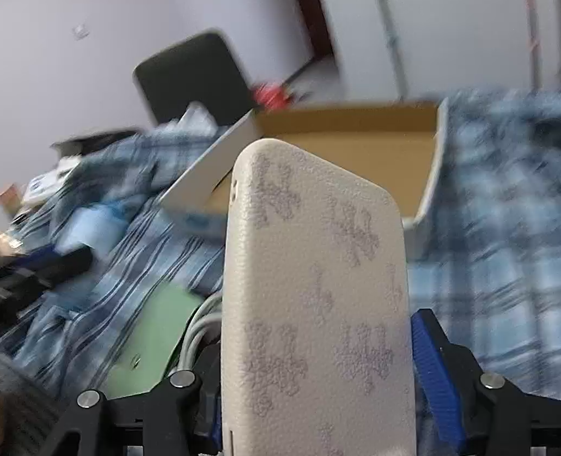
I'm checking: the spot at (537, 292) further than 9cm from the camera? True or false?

True

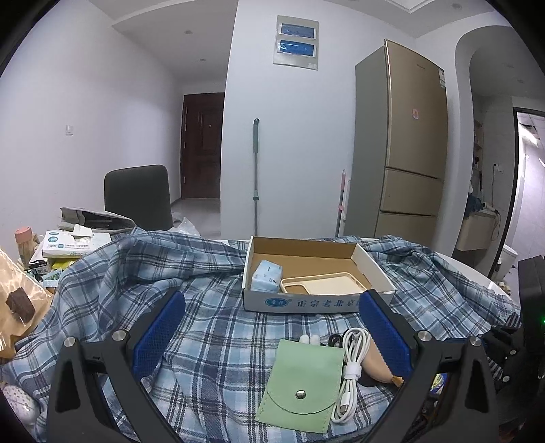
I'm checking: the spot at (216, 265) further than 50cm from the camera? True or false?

False

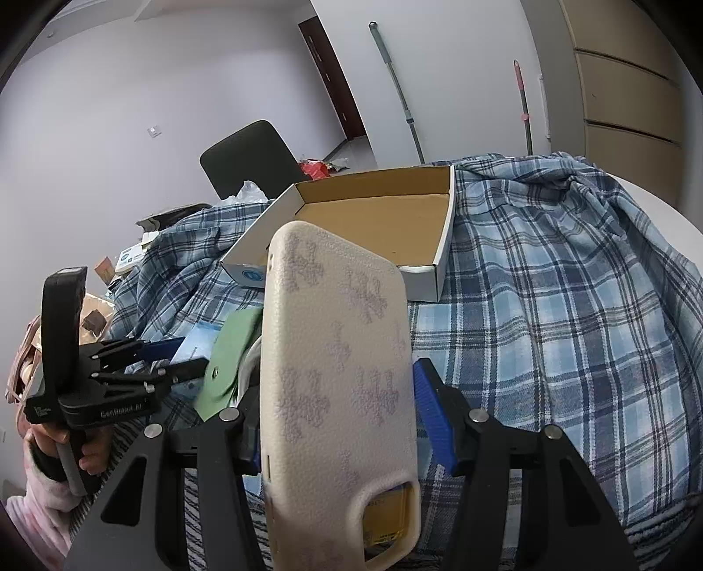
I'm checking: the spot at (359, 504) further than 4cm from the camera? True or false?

True

